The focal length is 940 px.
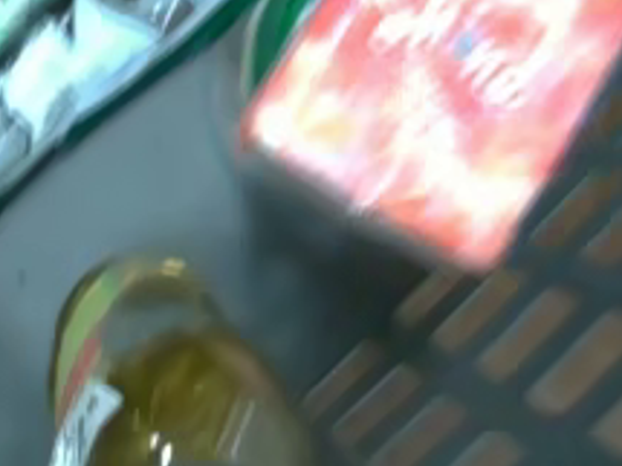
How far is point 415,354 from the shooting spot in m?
0.250

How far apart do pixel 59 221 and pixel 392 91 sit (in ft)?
0.425

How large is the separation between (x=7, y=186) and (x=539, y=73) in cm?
14.1

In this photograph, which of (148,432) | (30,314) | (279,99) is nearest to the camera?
(148,432)

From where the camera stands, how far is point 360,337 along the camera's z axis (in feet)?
0.907

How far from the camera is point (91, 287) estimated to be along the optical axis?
244 mm

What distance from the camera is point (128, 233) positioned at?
0.271 m

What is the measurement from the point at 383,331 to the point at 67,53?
0.116 m

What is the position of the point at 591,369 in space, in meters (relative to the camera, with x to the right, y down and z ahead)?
(0.055, 0.027, 0.200)

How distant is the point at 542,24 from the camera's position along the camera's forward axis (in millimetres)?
177

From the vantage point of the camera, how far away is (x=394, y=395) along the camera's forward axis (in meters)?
0.243

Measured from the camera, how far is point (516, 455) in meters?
0.195

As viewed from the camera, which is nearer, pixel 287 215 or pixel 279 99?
pixel 279 99

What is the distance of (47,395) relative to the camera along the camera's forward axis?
269 mm

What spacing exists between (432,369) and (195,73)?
0.348ft

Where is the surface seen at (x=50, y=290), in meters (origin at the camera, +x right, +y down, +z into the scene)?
(-0.076, 0.017, 0.267)

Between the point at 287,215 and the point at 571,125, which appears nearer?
the point at 571,125

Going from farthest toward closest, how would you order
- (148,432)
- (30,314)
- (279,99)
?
1. (30,314)
2. (279,99)
3. (148,432)

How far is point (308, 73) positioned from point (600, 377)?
0.278 ft

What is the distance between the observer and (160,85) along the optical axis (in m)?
0.269

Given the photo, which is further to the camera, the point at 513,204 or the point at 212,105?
the point at 212,105

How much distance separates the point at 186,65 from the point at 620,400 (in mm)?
148

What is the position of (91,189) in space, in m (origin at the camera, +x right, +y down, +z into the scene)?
(-0.064, -0.013, 0.267)
